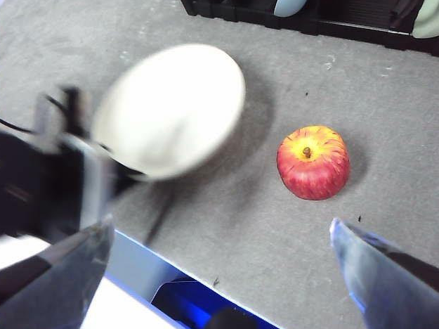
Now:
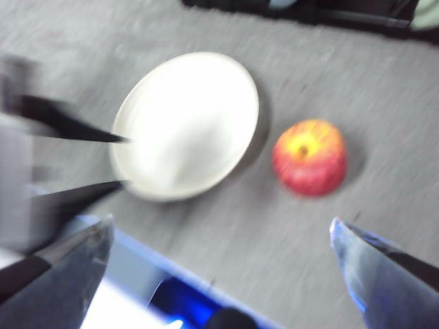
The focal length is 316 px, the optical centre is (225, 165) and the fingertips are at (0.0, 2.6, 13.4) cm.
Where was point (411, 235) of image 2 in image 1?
[413, 238]
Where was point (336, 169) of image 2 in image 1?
[338, 173]
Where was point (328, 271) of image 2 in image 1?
[330, 272]
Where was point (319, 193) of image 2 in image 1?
[322, 195]
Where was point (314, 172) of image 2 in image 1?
[317, 174]
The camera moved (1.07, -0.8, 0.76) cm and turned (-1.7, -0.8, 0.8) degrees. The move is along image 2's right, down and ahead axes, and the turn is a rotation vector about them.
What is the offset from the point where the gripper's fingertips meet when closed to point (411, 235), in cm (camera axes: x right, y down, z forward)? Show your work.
Match in image 1: (413, 238)
Lens distortion: small
With the camera's turn undone = (413, 238) rotated by (1.7, 0.8, -0.8) degrees = (419, 226)
Disparity in y = 226 − 235 = -9 px, too small to triangulate
Depth ≈ 29.7 cm
Right of the camera = (x − centre x) × depth / focal length = (411 − 225) × 29.7 / 316 = 17.5 cm
Down from the camera = (y − centre y) × depth / focal length = (235 − 165) × 29.7 / 316 = 6.6 cm
Offset = (right, down, depth) − fingertips = (17.5, 6.6, 29.7) − (0.0, 2.6, 13.4) = (17.5, 4.0, 16.3) cm
Between the fingers? no
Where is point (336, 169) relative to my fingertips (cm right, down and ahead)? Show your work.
Match in image 1: (338, 173)
Lens distortion: small
With the camera's turn undone = (338, 173) rotated by (1.7, 0.8, -0.8) degrees = (343, 162)
Disparity in x = 343 − 336 = 7 px, too small to triangulate
Depth ≈ 28.4 cm
Right of the camera = (x − centre x) × depth / focal length = (336 − 225) × 28.4 / 316 = 10.0 cm
Down from the camera = (y − centre y) × depth / focal length = (169 − 165) × 28.4 / 316 = 0.4 cm
Offset = (right, down, depth) − fingertips = (10.0, 0.4, 28.4) − (0.0, 2.6, 13.4) = (10.0, -2.2, 15.0) cm
Between the fingers? no
